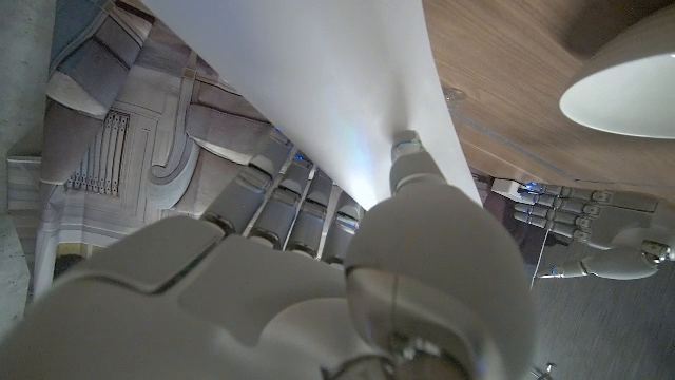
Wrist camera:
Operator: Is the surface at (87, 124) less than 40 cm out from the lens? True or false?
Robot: false
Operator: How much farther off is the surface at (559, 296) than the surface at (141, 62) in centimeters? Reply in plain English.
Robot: Seen from the camera, the surface at (559, 296) lies further off than the surface at (141, 62) by about 91.7 cm.
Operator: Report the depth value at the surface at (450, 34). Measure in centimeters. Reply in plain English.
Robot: The range from the camera to the surface at (450, 34) is 28.2 cm.
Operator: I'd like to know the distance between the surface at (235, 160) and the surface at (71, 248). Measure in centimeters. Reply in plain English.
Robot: The Euclidean distance from the surface at (235, 160) to the surface at (71, 248) measures 41.0 cm.
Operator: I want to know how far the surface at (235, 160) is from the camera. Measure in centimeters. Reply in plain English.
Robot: Along the camera's viewing axis, the surface at (235, 160) is 62.9 cm out.
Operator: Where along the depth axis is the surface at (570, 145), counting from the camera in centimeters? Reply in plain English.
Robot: The distance from the camera to the surface at (570, 145) is 43.9 cm.
